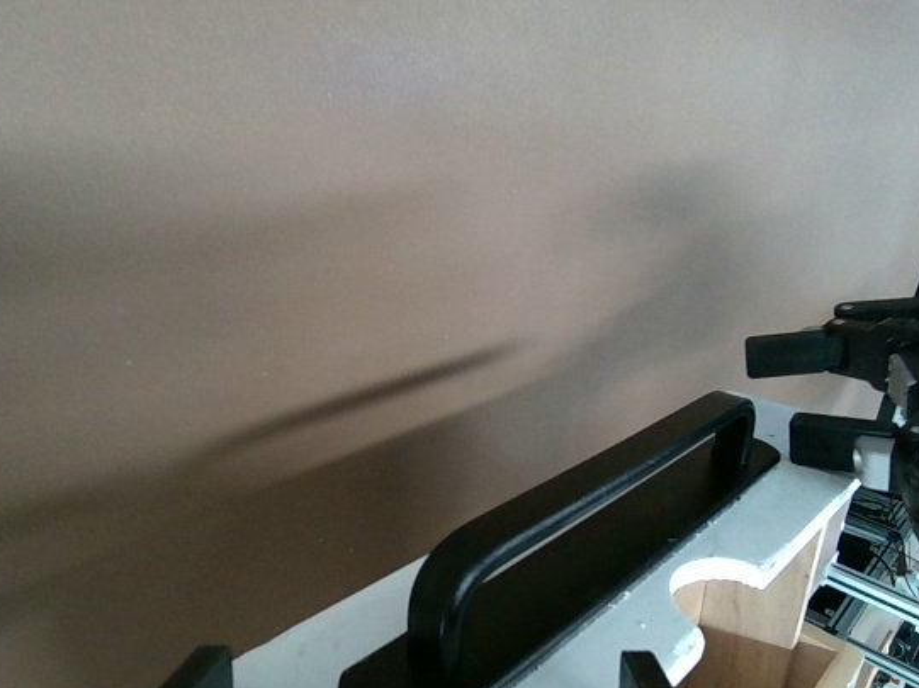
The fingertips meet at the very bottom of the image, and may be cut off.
Query: From the tips of the fingers, how far forward along the approach axis is the handle at pixel (541, 513) (inches)?
Result: 1.3
Query: Left/right offset of the handle at pixel (541, 513) with respect to the end effector (inches)? Use signs: + is right.
Result: +1.2
Query: Vertical misalignment, gripper frame, to the handle at pixel (541, 513): how much and which way (inches)? Count down as positive.
Result: -1.2
